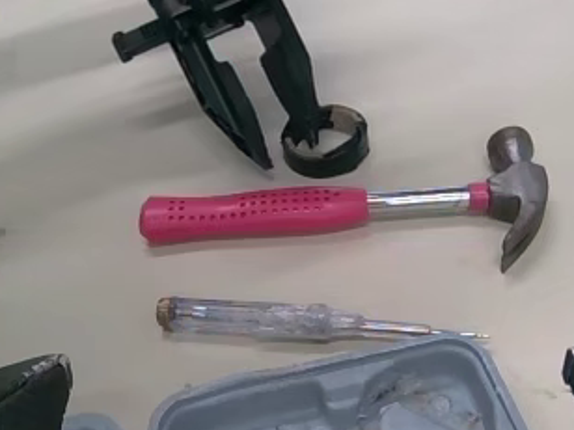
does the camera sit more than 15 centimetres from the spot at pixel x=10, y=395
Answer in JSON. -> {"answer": false}
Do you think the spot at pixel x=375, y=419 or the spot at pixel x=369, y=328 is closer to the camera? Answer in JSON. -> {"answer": "spot at pixel x=375, y=419"}
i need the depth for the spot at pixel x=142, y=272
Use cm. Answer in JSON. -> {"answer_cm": 32.8}
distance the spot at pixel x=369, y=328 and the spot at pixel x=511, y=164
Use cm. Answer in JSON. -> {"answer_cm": 10.0}
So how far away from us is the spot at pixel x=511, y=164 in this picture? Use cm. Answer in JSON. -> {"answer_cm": 32.7}
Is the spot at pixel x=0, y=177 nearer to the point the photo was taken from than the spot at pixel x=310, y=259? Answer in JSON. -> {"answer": false}
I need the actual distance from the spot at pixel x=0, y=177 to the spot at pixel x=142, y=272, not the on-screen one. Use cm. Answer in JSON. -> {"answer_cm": 11.9}
